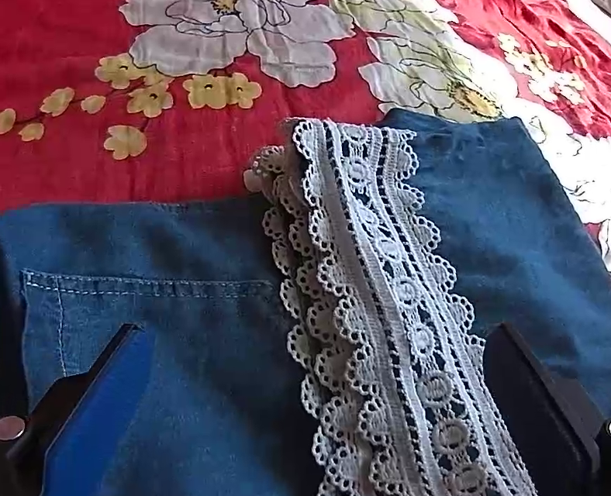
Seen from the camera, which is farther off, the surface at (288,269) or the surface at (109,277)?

the surface at (288,269)

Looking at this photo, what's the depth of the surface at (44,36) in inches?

about 10.0 in

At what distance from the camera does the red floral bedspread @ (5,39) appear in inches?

about 9.6 in

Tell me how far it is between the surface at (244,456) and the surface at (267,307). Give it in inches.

about 2.3 in

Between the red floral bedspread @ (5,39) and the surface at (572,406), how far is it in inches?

about 13.3 in

